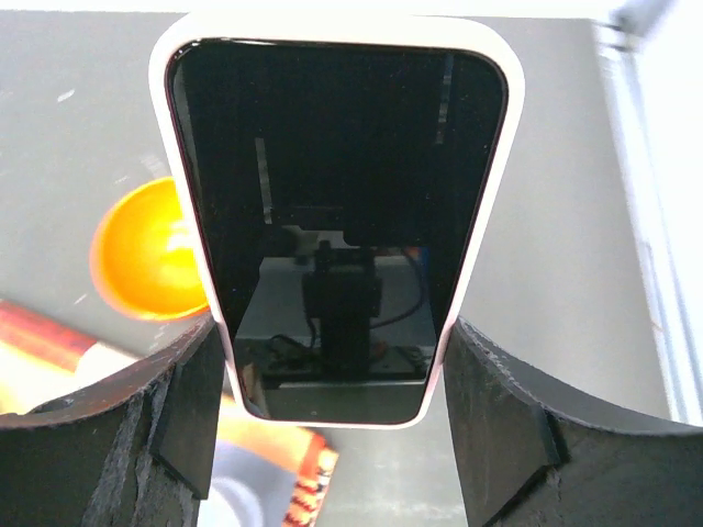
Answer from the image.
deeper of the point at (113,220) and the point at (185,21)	The point at (113,220)
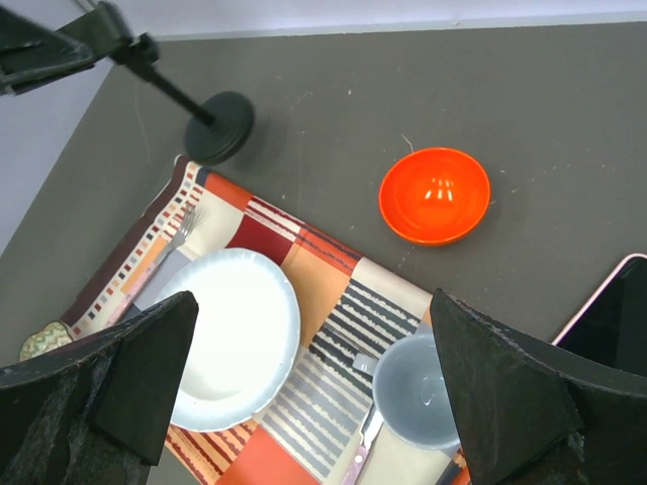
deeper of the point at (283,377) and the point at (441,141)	The point at (441,141)
